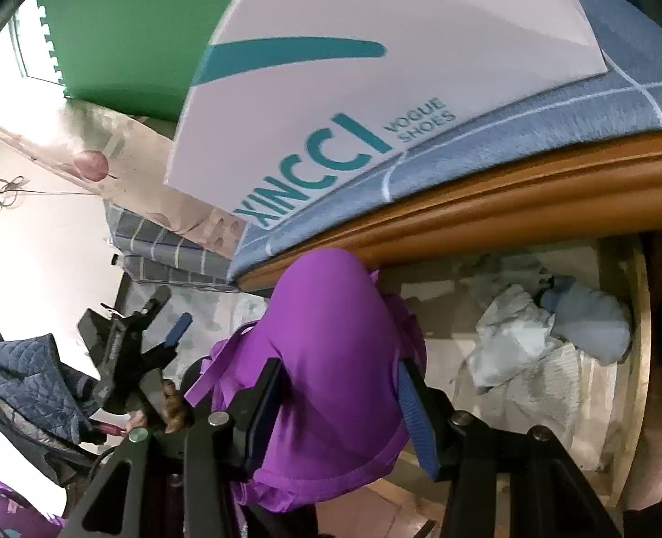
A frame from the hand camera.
### Which is closer to where the photo was taken from, the surface at (443, 142) or the surface at (196, 139)? Reply in plain English.
The surface at (443, 142).

### Is it the surface at (496, 194) or the surface at (193, 338) that's closer to the camera? Reply in plain English.
The closer one is the surface at (496, 194).

### What's the z-distance of the surface at (185, 94) from the camera? (in centimeters) Reply in plain English.
That's 59.8 cm.

